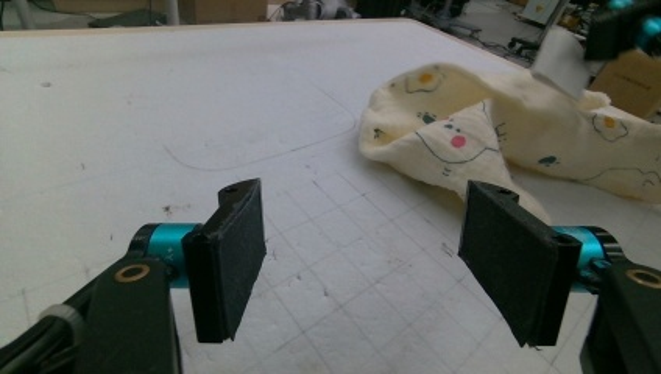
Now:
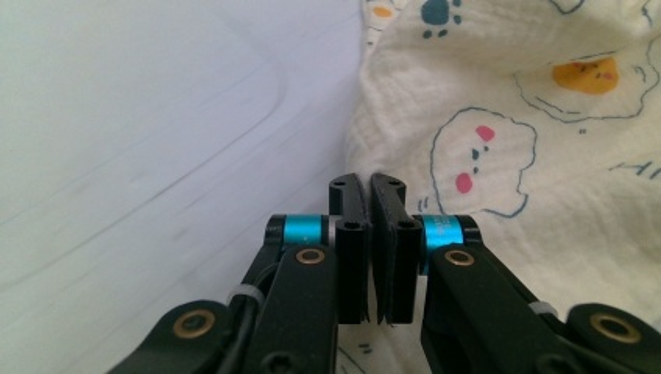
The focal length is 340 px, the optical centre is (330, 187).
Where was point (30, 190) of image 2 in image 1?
[221, 139]
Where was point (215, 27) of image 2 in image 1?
[313, 93]
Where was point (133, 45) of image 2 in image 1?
[268, 93]
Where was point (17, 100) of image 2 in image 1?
[209, 103]
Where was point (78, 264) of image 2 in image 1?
[251, 170]
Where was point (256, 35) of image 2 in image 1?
[336, 100]
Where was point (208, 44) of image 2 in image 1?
[310, 99]
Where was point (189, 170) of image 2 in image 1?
[306, 145]
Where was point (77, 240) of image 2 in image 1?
[248, 161]
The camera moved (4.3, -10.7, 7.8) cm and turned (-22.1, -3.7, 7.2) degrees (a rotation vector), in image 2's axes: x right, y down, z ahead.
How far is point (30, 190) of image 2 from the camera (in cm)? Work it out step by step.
Match in image 1: (221, 139)
Lens distortion: small
Without the rotation = (221, 139) rotated by (22.1, 3.7, -7.2) degrees = (218, 8)
Parallax in x = 218 − 30 = 188 px
Pixels from centre = 218 − 330 = -112 px
Depth = (focal length × move right − pixels from centre × move ahead) / parallax = (340 × 4.3 − (-112) × 7.8) / 188 = (1462 − (-873.6)) / 188 = 2335.6 / 188 = 12.4 cm
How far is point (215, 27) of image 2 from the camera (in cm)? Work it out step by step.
Match in image 1: (313, 93)
Lens distortion: small
Without the rotation = (313, 93) rotated by (22.1, 3.7, -7.2) degrees = (310, -71)
Parallax in y = -71 − 27 = -98 px
Pixels from centre = -71 − 187 = -258 px
Depth = (focal length × move down − pixels from centre × move ahead) / parallax = (340 × (-10.7) − (-258) × 7.8) / (-98) = (-3638 − (-2012.4)) / (-98) = -1625.6 / (-98) = 16.6 cm
